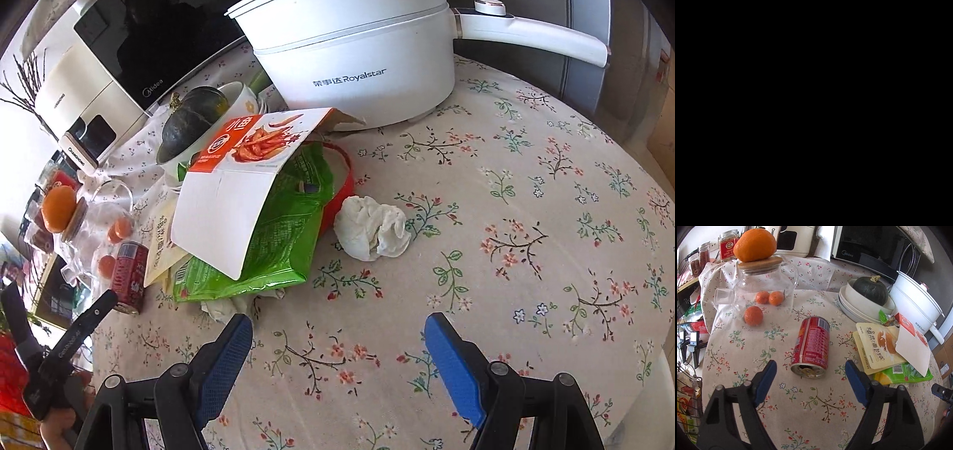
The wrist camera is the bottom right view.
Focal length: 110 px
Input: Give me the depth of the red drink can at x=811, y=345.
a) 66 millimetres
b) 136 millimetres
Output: b
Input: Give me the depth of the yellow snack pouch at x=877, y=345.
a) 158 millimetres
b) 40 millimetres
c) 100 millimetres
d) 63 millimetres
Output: a
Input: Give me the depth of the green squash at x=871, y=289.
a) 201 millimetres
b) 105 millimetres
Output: a
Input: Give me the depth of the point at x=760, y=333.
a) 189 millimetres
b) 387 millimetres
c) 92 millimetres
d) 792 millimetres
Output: a
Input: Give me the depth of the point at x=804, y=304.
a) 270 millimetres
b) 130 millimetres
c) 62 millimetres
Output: a
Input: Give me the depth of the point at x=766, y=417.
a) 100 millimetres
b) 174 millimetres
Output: a
